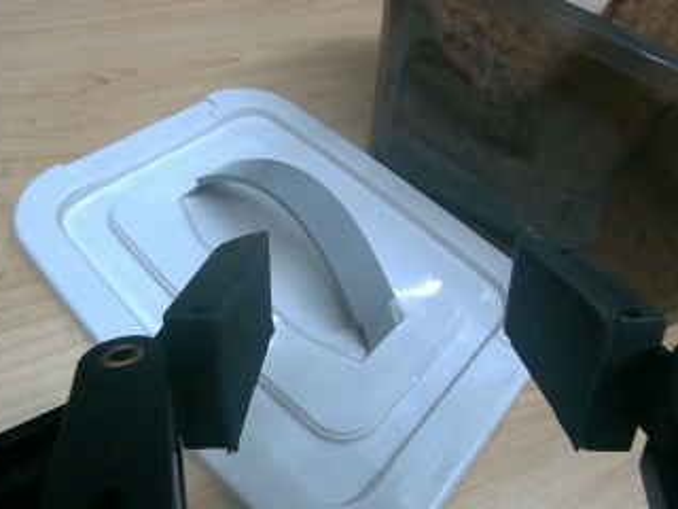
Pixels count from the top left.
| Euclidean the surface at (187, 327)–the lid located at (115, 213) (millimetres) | 186 |
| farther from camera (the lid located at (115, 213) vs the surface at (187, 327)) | lid located at (115, 213) |
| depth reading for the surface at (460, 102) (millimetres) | 213 |
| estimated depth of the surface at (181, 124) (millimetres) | 272 |
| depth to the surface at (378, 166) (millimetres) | 269 |
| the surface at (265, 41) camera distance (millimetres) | 349 |
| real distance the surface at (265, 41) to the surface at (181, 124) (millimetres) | 120 |
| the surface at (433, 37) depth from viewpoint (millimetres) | 202 |
